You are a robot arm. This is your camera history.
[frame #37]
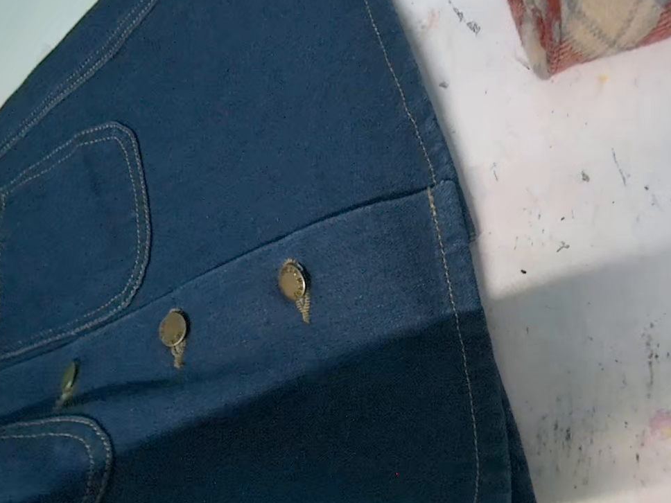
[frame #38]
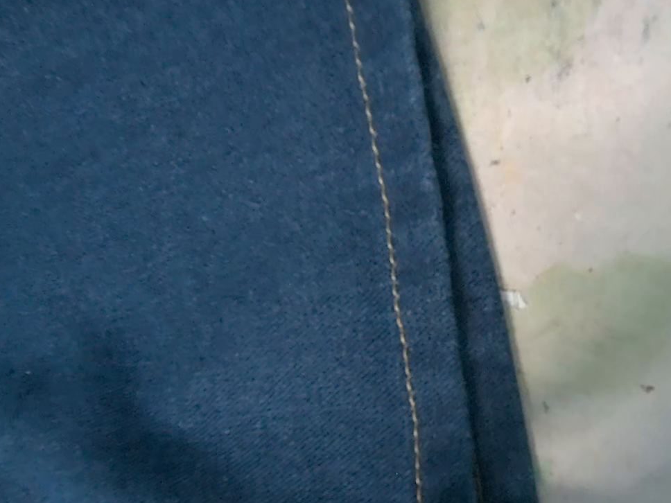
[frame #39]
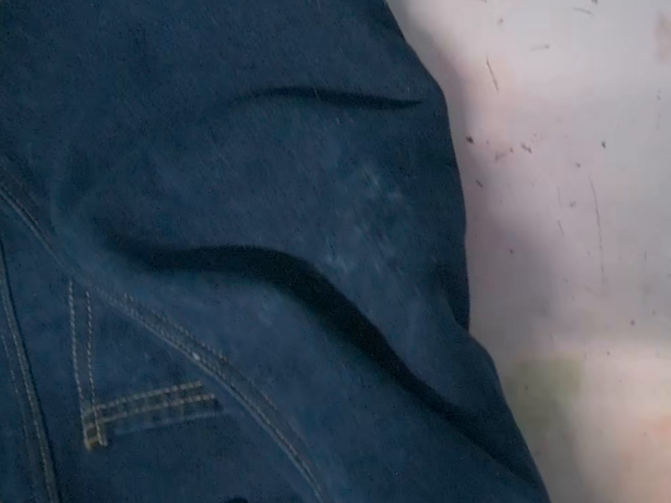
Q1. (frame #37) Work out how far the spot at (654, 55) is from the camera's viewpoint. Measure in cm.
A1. Approximately 19.9cm

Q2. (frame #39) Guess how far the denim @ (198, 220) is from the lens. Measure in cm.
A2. Approximately 21.5cm

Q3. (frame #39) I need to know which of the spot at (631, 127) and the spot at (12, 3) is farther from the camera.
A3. The spot at (12, 3)

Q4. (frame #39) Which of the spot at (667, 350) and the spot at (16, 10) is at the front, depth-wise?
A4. The spot at (667, 350)

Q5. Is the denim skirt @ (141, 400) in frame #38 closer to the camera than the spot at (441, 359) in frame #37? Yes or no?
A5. Yes

